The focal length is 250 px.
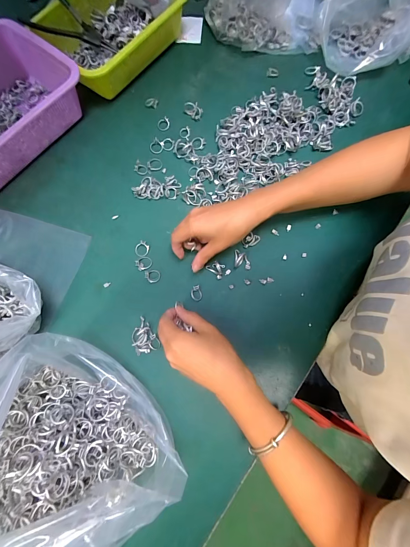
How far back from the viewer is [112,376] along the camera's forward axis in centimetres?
30.2

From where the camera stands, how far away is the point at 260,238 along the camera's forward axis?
388 mm

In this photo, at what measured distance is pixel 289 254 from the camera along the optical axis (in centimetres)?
38.2

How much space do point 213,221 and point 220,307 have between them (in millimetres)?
125

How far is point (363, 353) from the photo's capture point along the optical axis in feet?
0.745

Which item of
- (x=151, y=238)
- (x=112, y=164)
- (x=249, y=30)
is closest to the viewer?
(x=151, y=238)

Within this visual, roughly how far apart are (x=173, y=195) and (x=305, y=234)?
8.71 inches

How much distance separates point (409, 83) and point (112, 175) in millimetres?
561

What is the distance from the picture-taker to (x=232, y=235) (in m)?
0.313

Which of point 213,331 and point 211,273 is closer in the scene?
point 213,331

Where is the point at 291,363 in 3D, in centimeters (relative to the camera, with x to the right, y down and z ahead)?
(11.9, 12.3, 34.4)

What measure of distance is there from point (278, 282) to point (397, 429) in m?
0.211

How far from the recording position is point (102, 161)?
0.451m

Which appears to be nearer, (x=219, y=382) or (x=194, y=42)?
(x=219, y=382)

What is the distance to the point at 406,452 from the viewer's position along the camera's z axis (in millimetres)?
183

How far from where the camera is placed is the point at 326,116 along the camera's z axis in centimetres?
43.9

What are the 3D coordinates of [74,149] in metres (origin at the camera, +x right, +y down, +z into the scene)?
(-0.242, -0.229, 0.466)

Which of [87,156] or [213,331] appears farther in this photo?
[87,156]

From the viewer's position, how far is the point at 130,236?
406mm

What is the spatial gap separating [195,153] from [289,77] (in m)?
0.237

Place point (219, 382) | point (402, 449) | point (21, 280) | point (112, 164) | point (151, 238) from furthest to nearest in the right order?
1. point (112, 164)
2. point (151, 238)
3. point (21, 280)
4. point (219, 382)
5. point (402, 449)

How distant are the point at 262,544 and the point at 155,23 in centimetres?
145.8

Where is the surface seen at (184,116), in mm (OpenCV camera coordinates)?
(-38, -289, 465)
